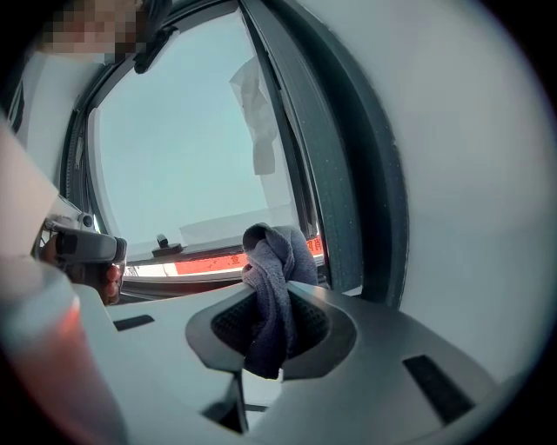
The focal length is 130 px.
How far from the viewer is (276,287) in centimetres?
8.8

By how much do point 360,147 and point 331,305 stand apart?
0.378 ft

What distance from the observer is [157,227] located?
0.322 metres

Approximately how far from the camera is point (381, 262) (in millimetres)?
92

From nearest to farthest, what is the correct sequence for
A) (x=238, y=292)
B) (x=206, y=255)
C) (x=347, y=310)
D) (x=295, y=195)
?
(x=347, y=310), (x=238, y=292), (x=295, y=195), (x=206, y=255)

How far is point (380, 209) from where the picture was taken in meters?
0.086

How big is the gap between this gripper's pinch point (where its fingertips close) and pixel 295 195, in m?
0.183

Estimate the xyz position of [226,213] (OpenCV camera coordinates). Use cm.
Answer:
(-12.7, -1.5, 31.1)

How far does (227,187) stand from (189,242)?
0.200 m

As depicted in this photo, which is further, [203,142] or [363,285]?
[203,142]

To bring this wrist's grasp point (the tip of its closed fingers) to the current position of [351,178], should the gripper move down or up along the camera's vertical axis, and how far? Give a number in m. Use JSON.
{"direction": "up", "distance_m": 0.087}

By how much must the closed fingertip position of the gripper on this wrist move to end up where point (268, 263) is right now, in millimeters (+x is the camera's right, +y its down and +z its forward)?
(-1, -18, -7)

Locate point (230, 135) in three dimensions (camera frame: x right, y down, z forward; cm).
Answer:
(-10.9, -19.1, 25.8)

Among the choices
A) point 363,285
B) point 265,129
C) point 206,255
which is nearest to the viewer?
point 363,285

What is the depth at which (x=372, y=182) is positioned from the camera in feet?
0.285

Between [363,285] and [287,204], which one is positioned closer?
[363,285]

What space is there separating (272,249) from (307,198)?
0.171m

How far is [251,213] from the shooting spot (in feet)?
1.019

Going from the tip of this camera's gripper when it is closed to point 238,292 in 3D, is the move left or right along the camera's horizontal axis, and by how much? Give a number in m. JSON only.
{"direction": "left", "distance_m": 0.019}

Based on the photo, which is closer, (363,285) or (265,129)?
(363,285)

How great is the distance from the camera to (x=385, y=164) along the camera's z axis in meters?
0.072

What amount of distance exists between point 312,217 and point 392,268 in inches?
7.51

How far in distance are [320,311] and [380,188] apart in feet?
0.308

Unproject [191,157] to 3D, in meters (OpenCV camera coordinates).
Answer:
(-0.212, -0.152, 0.272)

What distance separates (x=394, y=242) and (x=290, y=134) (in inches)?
9.17

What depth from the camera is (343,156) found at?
0.096 m

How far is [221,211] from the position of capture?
310 millimetres
